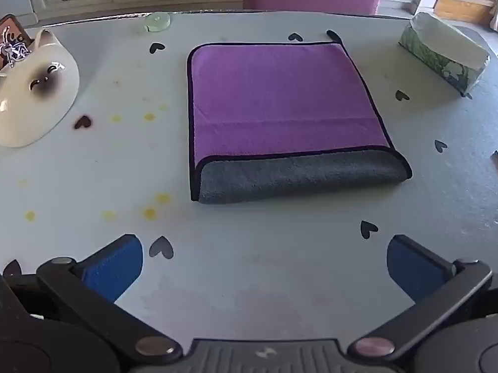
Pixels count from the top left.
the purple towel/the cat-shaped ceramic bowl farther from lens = The purple towel.
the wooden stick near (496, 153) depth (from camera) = 0.56 metres.
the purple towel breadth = 0.29 metres.
